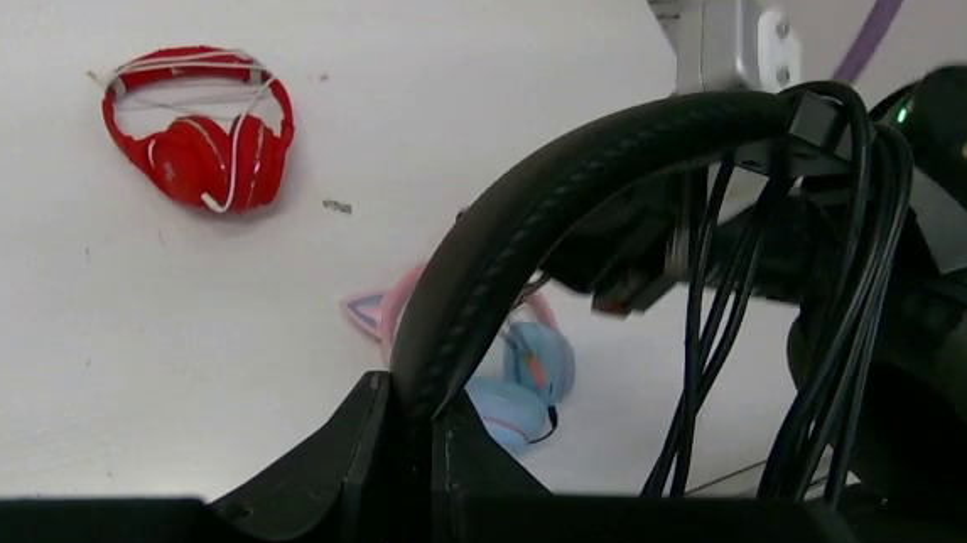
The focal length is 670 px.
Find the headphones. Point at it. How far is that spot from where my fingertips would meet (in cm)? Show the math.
Where the fingertips would meet: at (415, 388), depth ≈ 14.9 cm
Headphones: at (203, 166), depth ≈ 58.5 cm
Ahead = object depth − fingertip depth = 58.5 − 14.9 = 43.6 cm
Right of the fingertips ≈ -20.5 cm
Down from the fingertips ≈ -14.8 cm
Total distance = √(ahead² + right² + down²) = √(43.6² + (-20.5)² + (-14.8)²) = 50.4 cm
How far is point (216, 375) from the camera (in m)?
0.59
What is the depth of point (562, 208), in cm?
10.9
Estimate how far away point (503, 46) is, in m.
0.85
